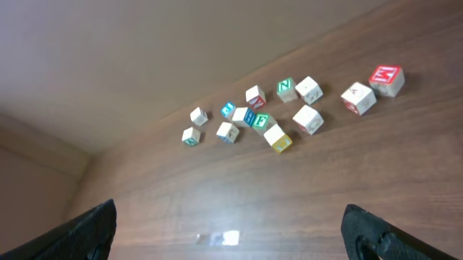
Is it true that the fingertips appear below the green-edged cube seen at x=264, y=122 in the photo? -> Yes.
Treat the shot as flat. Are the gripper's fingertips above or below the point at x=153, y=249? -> Above.
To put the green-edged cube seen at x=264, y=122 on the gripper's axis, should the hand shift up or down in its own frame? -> down
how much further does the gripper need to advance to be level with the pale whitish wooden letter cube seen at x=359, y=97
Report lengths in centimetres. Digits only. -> 24.6
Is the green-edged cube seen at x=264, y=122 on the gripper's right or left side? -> right
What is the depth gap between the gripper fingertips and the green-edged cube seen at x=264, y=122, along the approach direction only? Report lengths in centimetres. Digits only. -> 31.3
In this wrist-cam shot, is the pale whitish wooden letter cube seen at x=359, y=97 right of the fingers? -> Yes.
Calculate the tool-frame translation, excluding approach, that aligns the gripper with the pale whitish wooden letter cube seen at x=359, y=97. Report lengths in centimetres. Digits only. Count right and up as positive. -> (18.1, -2.4)
